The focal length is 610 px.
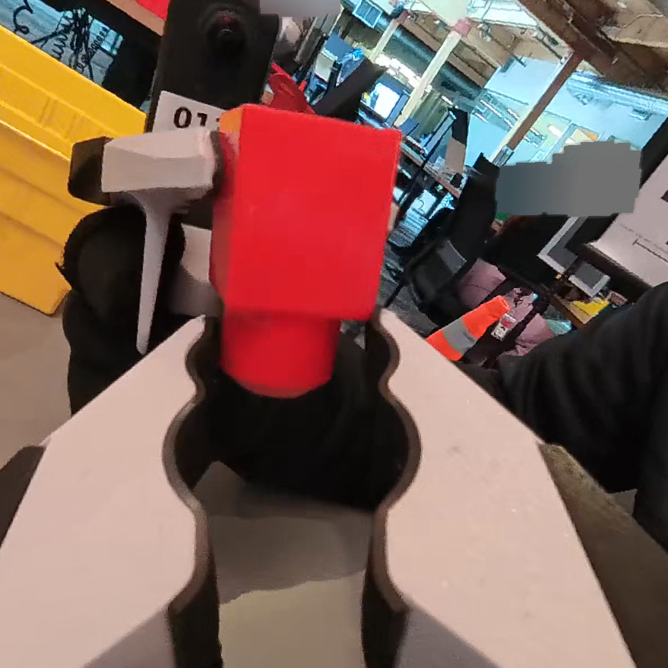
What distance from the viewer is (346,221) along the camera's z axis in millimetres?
122

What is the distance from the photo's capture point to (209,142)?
0.438 feet

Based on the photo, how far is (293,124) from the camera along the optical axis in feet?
0.374

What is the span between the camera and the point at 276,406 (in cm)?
32.2

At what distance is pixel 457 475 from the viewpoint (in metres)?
0.088

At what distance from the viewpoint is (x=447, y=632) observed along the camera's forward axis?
6.5 centimetres

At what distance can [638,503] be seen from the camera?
0.373m

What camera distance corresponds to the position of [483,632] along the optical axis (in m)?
0.065

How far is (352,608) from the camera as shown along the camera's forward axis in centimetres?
32.7
